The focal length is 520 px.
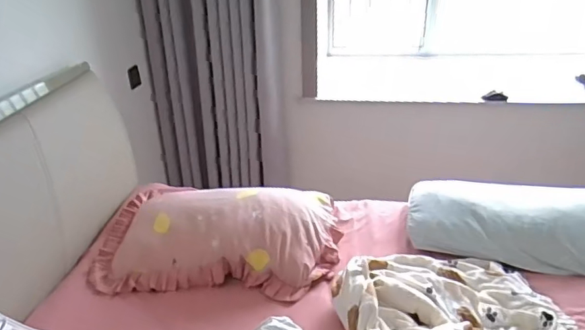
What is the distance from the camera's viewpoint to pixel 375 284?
4.091 feet

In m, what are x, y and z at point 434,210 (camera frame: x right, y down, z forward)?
(0.435, 0.142, 1.601)

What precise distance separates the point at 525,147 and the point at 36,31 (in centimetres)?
211.6

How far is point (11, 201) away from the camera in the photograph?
1273mm

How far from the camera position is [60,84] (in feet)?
5.207

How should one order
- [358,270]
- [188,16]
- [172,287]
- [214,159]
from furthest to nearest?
1. [214,159]
2. [188,16]
3. [172,287]
4. [358,270]

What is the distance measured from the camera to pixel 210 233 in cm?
147.3

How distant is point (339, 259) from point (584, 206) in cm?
79.6

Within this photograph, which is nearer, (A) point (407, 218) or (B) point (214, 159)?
(A) point (407, 218)

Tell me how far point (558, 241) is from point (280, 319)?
888 mm

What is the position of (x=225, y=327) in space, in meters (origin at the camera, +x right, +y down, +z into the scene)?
(-0.175, 0.421, 1.313)

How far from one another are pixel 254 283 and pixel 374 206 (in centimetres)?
59.4

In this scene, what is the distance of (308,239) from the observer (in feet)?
4.907

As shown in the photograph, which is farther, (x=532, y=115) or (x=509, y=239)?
(x=532, y=115)

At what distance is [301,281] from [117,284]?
517mm

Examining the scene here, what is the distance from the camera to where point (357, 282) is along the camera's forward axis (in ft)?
4.157

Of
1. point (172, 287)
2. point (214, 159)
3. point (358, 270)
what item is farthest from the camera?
point (214, 159)

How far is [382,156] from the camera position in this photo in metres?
2.445

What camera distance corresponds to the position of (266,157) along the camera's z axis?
2615 millimetres

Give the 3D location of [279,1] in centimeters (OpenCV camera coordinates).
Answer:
(-5.8, -72.8, 235.6)

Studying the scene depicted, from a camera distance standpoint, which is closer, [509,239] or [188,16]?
[509,239]

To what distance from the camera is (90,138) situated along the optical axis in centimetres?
157.7

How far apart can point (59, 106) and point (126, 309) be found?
615 mm
